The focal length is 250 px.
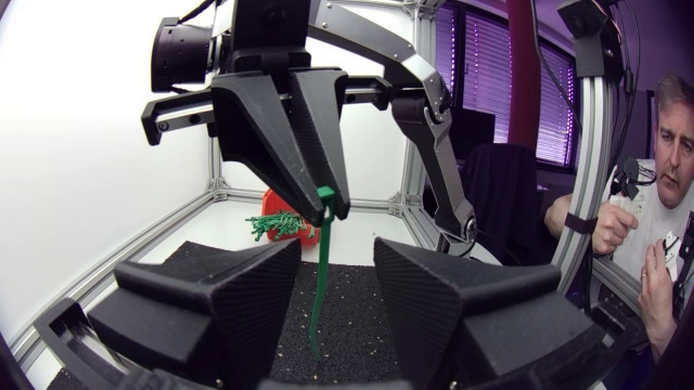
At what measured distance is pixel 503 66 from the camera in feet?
7.419

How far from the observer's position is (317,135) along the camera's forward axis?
10.1 centimetres

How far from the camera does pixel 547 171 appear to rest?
7.899ft

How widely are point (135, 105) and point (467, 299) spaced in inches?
26.56

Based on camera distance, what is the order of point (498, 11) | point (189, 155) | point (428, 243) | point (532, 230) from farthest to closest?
point (498, 11), point (532, 230), point (189, 155), point (428, 243)

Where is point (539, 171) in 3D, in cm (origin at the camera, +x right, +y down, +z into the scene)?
(265.9, -6.5, 242.6)

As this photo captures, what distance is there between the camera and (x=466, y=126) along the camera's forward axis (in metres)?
1.741

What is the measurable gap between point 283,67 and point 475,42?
10.061 ft

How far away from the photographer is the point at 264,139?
0.306 feet

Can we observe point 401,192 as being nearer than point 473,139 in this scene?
Yes

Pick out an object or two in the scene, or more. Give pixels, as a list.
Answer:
- green cable tie (320, 270)

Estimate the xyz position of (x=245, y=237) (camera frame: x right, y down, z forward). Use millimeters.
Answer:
(-242, 162, 607)

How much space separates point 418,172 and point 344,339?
639 mm

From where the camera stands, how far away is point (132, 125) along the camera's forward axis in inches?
16.99

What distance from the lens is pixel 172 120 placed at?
0.114 metres

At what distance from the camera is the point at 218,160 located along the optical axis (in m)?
0.845

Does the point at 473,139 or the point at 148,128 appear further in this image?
the point at 473,139

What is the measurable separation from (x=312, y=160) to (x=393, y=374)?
309 millimetres
